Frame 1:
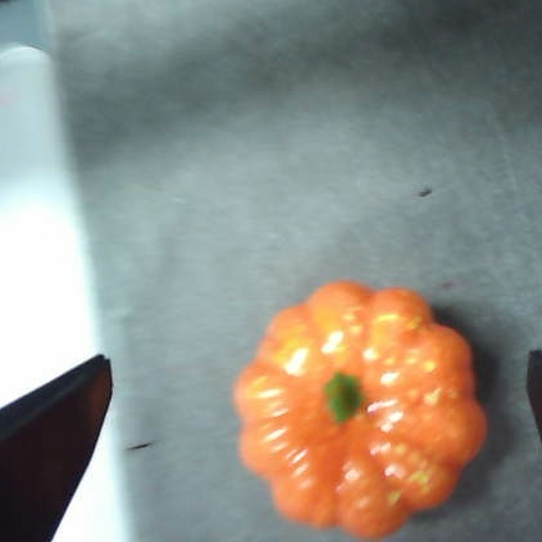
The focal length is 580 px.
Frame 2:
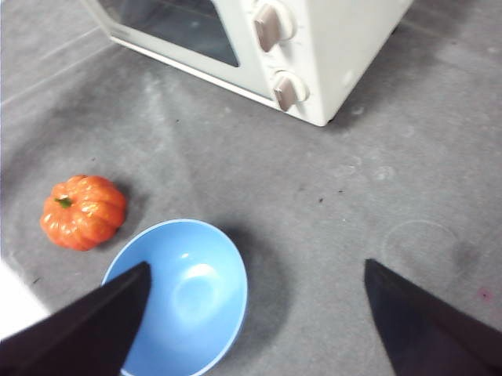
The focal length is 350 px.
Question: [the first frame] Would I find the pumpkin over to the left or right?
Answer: Right.

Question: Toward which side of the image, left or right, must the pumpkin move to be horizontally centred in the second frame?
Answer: Right.

